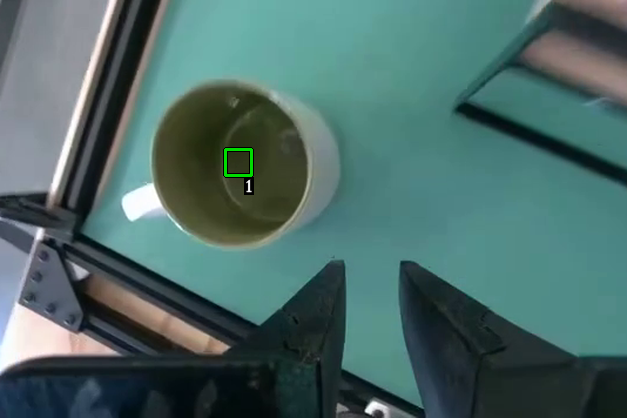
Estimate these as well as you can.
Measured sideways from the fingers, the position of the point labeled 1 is 8.5 cm to the left.
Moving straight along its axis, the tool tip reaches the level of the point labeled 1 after 18.2 cm.
